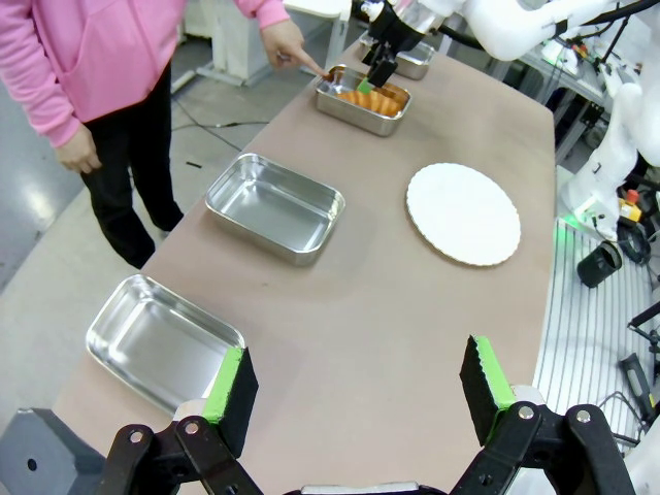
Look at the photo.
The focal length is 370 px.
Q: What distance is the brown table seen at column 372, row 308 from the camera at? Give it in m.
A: Depth: 0.525 m.
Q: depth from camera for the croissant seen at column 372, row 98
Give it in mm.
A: Estimated at 720 mm.
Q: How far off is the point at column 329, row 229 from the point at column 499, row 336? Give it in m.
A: Around 0.309 m, point to point.
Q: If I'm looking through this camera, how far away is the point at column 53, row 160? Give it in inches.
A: The point at column 53, row 160 sits about 65.8 in away.
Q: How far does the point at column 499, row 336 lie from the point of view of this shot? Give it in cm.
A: About 52.9 cm.
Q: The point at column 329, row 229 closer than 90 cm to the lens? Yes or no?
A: yes
